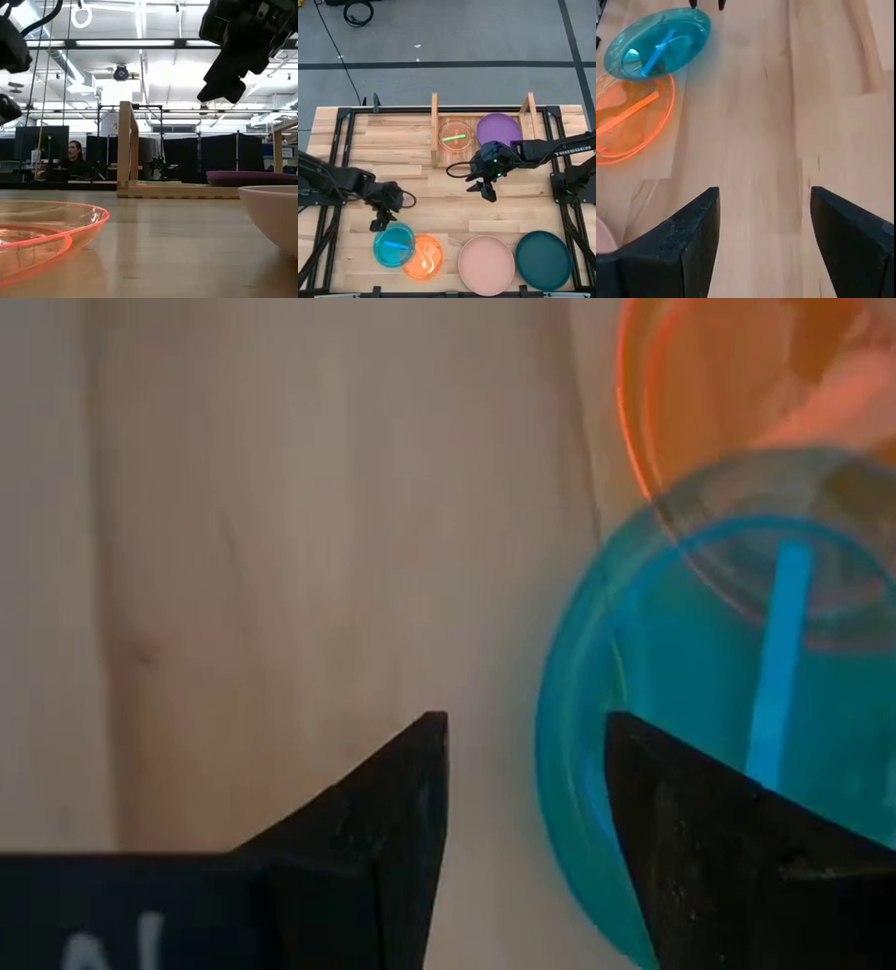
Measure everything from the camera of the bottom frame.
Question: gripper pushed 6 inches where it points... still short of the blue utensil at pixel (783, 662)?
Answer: No

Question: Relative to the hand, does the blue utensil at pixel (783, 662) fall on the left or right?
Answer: Right

